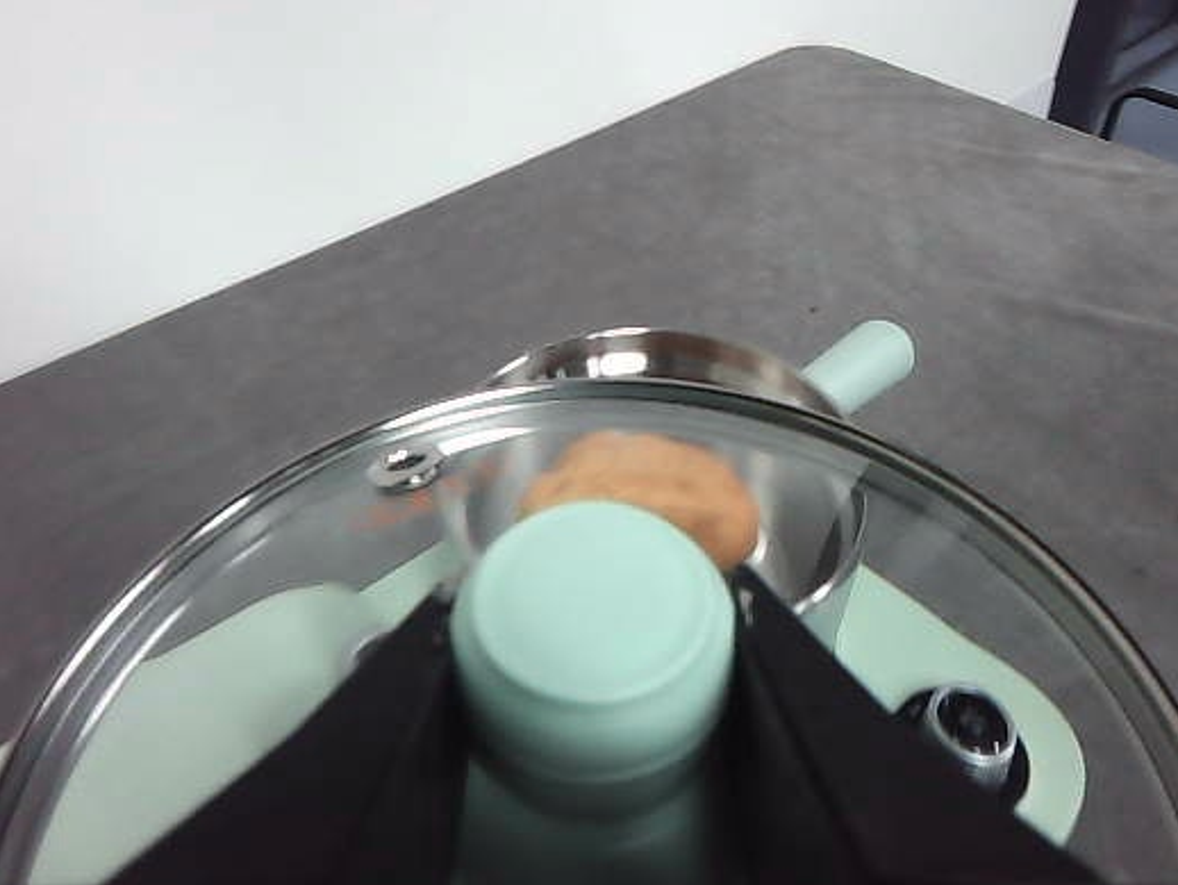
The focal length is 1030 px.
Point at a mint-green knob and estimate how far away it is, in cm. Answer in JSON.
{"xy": [594, 615], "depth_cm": 10.6}
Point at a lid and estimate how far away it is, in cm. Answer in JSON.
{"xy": [271, 622], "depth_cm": 16.5}
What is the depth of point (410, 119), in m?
0.75
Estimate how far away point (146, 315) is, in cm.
67.6
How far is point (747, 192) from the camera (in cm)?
80.6
